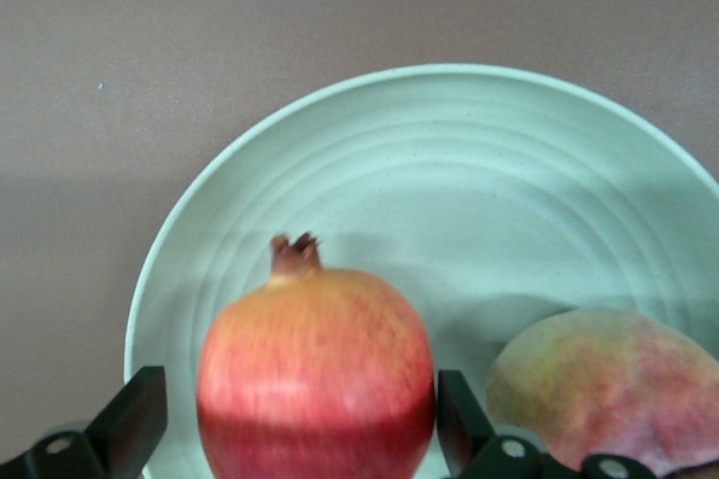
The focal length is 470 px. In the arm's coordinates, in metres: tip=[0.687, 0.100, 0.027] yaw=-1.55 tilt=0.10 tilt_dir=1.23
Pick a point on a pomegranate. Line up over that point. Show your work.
Pomegranate: pixel (315, 384)
Spot straight below the gripper: (305, 380)
Gap right in the image ≈ 0.010 m
Gap up in the image ≈ 0.020 m
Image right, in the arm's axes = (cos(yaw), sin(yaw)) = (cos(-1.55), sin(-1.55)) = (0.021, -1.000)
Image up, in the arm's axes = (-sin(yaw), cos(yaw)) = (1.000, 0.021)
Move = gap right · image right + gap up · image up = 0.010 · (0.021, -1.000) + 0.020 · (1.000, 0.021) = (0.020, -0.010) m
Target = tip + move = (0.687, 0.100) + (0.020, -0.010) = (0.707, 0.090) m
Length of the move = √(0.020² + (-0.010)²) = 0.022 m
Lined up before moving (within 0.02 m)? 0.022 ≥ 0.02, so no
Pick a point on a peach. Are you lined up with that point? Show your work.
Peach: pixel (604, 384)
Spot straight below the gripper: (305, 380)
Gap right in the image ≈ 0.086 m
Gap up in the image ≈ 0.015 m
Image right, in the arm's axes = (cos(yaw), sin(yaw)) = (cos(-1.55), sin(-1.55)) = (0.021, -1.000)
Image up, in the arm's axes = (-sin(yaw), cos(yaw)) = (1.000, 0.021)
Move = gap right · image right + gap up · image up = 0.086 · (0.021, -1.000) + 0.015 · (1.000, 0.021) = (0.017, -0.086) m
Target = tip + move = (0.687, 0.100) + (0.017, -0.086) = (0.704, 0.014) m
Length of the move = √(0.017² + (-0.086)²) = 0.088 m
Lined up (within 0.02 m)? 0.088 ≥ 0.02, so no
